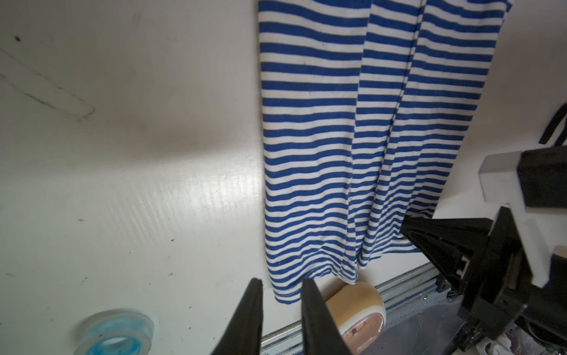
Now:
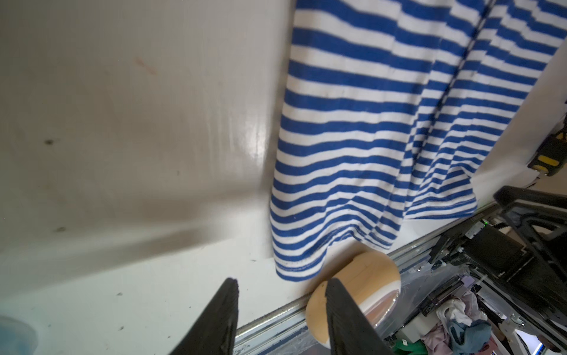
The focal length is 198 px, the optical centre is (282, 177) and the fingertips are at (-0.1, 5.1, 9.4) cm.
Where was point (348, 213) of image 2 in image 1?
[322, 256]
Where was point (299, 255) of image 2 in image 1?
[287, 285]
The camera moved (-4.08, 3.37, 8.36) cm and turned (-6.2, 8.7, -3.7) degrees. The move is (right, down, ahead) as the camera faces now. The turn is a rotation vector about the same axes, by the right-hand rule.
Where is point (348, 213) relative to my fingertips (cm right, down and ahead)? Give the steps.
Match in image 1: (322, 256)
Lens distortion: small
With the camera's turn undone = (322, 256) rotated by (6.2, -8.7, 3.7) degrees = (286, 232)
Parallax in x = 286 − 348 = -62 px
Pixels from centre = 286 − 282 = 4 px
Depth = (focal length × move right − pixels from centre × move ahead) / parallax = (198 × (-4.08) − 4 × 8.36) / (-62) = (-807.84 − 33.44) / (-62) = -841.28 / (-62) = 13.6 cm
Right of the camera ≈ 4.5 cm
Down from the camera ≈ 2.3 cm
From the fingertips = (right, down, depth) − fingertips = (4.5, 2.3, 13.6) − (-0.1, 5.1, 9.4) = (4.6, -2.8, 4.2) cm
Between the fingers? no
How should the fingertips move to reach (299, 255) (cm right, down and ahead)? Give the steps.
Match in image 1: (287, 285)
Lens distortion: small
With the camera's turn undone = (287, 285) rotated by (6.2, -8.7, 3.7) degrees = (251, 259)
Parallax in x = 251 − 299 = -48 px
Pixels from centre = 251 − 282 = -31 px
Depth = (focal length × move right − pixels from centre × move ahead) / parallax = (198 × (-4.08) − (-31) × 8.36) / (-48) = (-807.84 − (-259.16)) / (-48) = -548.68 / (-48) = 11.4 cm
Right of the camera ≈ 1.0 cm
Down from the camera ≈ 4.2 cm
From the fingertips = (right, down, depth) − fingertips = (1.0, 4.2, 11.4) − (-0.1, 5.1, 9.4) = (1.1, -0.9, 2.0) cm
Between the fingers? no
